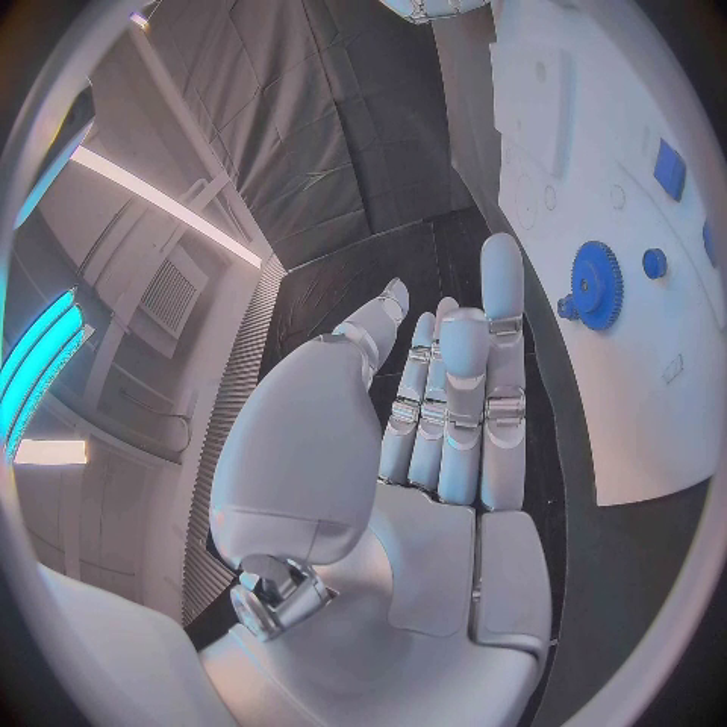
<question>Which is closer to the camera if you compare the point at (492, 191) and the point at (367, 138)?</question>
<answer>point at (492, 191)</answer>
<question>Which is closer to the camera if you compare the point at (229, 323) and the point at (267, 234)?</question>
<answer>point at (267, 234)</answer>
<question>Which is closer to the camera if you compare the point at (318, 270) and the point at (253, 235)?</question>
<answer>point at (318, 270)</answer>
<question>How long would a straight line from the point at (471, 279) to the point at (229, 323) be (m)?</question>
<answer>1.93</answer>
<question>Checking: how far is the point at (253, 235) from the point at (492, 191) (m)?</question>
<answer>2.68</answer>
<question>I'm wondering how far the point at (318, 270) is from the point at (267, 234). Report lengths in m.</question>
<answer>0.46</answer>
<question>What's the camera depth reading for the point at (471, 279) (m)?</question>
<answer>0.80</answer>
